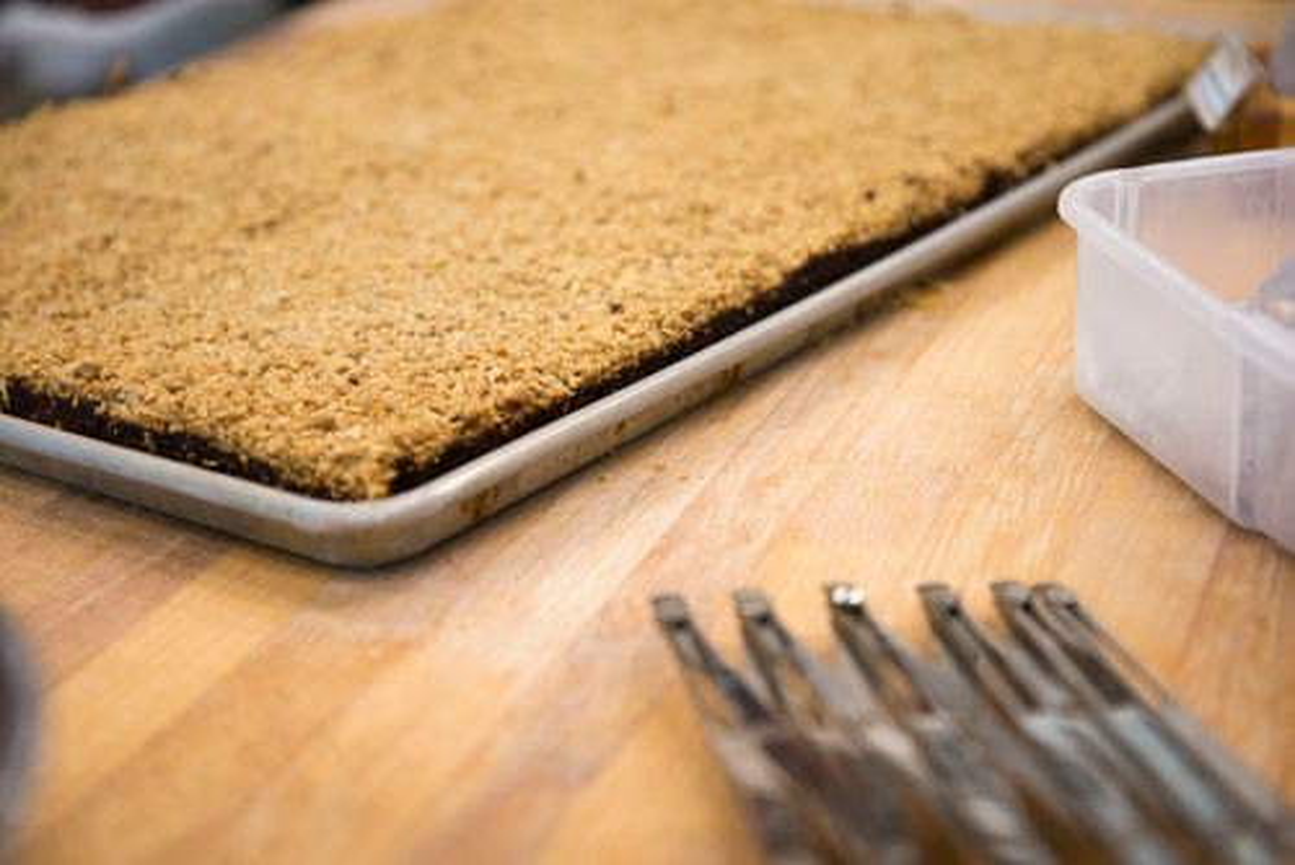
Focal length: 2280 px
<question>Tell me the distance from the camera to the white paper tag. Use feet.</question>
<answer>4.2 feet</answer>
